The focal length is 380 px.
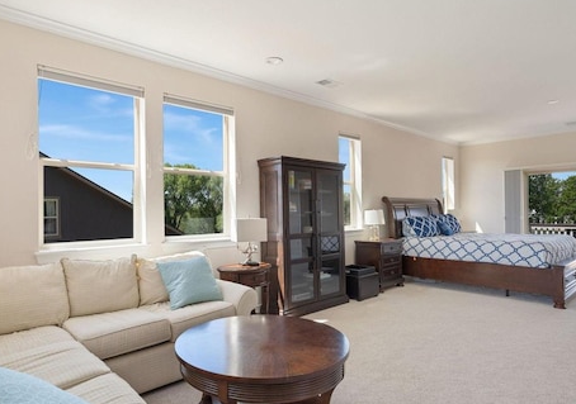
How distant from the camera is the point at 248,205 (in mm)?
4244

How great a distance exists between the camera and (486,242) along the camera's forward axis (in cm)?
540

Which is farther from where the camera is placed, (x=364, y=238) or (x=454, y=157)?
(x=454, y=157)

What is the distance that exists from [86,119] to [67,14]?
78 cm

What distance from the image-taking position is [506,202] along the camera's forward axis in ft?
25.8

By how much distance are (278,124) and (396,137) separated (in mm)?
2763

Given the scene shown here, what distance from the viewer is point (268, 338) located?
6.66 feet

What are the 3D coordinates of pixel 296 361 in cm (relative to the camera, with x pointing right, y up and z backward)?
(3, -74, -173)

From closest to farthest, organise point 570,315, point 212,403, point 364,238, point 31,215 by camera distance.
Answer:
1. point 212,403
2. point 31,215
3. point 570,315
4. point 364,238

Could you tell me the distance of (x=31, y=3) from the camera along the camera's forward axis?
104 inches

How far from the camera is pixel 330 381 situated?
1.71 meters

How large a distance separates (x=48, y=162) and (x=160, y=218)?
1.02 m

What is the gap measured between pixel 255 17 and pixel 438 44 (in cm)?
167

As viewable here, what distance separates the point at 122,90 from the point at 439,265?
15.6 ft

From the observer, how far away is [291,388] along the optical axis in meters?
1.58

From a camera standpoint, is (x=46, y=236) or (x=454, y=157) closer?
(x=46, y=236)

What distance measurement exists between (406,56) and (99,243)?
10.8ft

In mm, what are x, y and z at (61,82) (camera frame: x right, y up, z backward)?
(-1830, 955, -3023)

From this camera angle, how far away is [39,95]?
291cm

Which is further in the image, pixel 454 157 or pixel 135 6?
pixel 454 157

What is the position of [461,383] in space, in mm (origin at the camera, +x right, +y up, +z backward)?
(1127, -1198, -2549)

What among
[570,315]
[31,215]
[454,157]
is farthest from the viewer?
[454,157]

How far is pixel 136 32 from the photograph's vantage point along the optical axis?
3.12 meters
